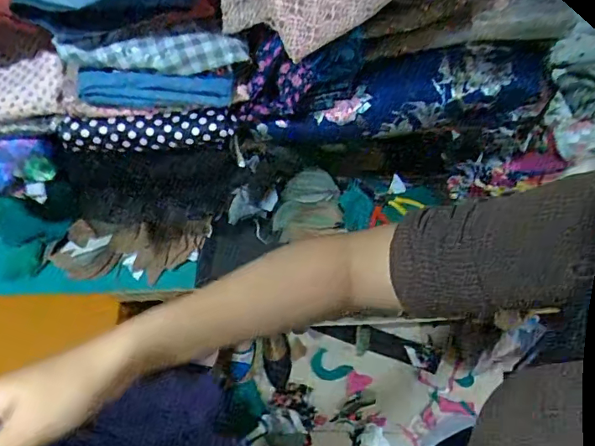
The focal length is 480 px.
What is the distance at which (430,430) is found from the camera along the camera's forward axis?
4.085 feet

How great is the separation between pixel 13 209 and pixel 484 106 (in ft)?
2.986

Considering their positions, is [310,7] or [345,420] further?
[345,420]

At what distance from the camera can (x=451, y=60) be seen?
66.8 centimetres

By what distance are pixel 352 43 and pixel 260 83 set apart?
139mm

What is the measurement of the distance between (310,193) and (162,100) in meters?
0.367

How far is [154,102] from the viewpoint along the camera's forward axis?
629mm

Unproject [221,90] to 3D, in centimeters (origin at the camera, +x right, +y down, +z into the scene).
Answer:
(-9.9, -17.3, 63.5)

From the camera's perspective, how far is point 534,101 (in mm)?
676

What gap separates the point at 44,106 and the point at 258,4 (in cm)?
34.1

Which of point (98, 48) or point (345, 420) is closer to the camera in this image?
point (98, 48)

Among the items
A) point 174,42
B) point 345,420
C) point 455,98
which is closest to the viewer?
point 174,42

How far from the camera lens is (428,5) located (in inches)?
24.48

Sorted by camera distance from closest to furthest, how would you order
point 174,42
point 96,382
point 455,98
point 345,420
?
point 96,382
point 174,42
point 455,98
point 345,420

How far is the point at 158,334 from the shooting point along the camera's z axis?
0.334 meters

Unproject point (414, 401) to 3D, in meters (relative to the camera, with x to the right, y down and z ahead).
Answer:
(0.310, 0.474, 1.286)

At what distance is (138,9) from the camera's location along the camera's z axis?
550 millimetres

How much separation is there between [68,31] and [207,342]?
0.410m

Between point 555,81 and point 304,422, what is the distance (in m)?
0.991

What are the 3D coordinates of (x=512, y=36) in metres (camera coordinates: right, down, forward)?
(0.294, -0.255, 0.662)

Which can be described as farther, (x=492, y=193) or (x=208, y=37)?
(x=492, y=193)

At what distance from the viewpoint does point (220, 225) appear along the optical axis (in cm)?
93.9

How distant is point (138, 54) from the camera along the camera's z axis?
57.7cm
